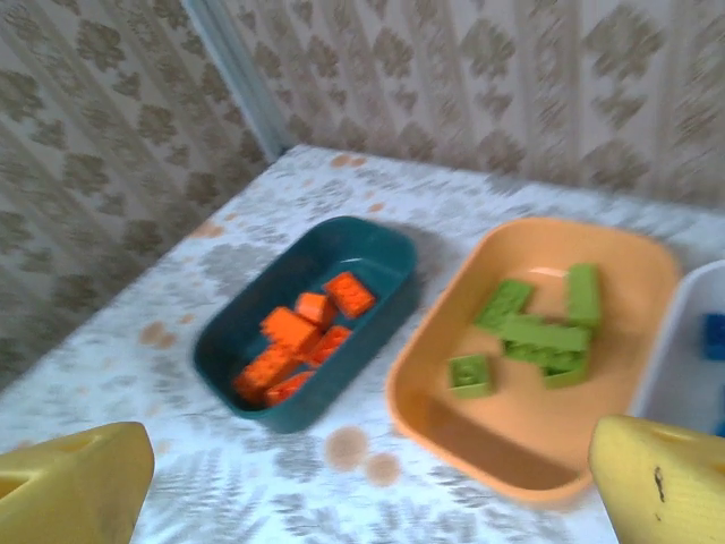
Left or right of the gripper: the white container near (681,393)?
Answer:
right
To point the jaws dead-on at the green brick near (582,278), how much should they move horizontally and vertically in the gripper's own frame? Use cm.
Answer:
right: 19.7 centimeters and down: 10.2 centimeters
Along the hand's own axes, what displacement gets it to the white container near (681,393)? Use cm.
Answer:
right: 23.8 centimeters, down: 15.1 centimeters and forward: 18.8 centimeters
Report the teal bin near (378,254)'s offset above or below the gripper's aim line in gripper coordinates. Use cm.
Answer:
down: 13.3 centimeters
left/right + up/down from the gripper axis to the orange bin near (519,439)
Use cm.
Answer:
right: 12.3 centimeters and down: 19.8 centimeters
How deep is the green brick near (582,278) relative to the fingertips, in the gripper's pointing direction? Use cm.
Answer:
roughly 28.6 centimeters
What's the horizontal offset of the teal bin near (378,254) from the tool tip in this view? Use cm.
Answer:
right: 1.8 centimeters
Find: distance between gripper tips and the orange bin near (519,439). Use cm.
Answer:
roughly 30.1 centimeters
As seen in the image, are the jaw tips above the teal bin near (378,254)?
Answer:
no
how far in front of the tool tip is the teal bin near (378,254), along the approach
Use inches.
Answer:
roughly 16.4 inches
